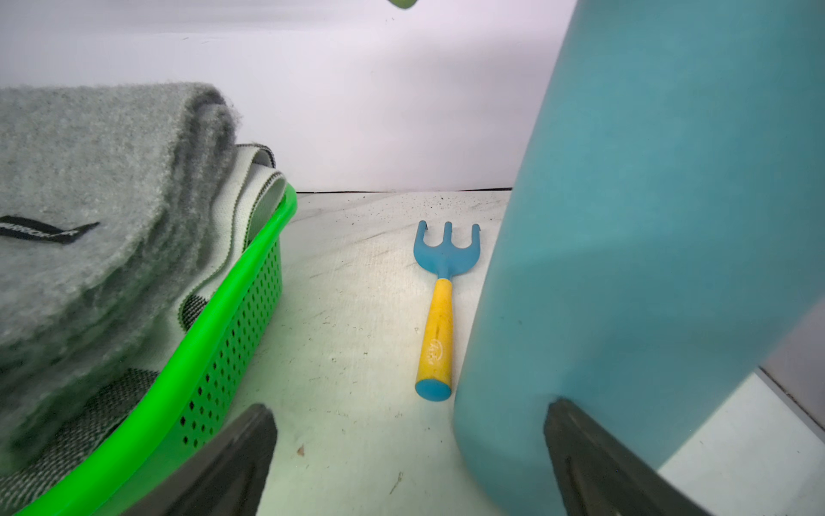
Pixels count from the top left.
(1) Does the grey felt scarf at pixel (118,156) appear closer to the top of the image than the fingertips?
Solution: yes
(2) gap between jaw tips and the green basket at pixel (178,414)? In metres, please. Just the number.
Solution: 0.097
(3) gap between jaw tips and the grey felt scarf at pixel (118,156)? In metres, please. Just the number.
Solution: 0.218
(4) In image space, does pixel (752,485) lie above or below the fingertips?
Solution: below
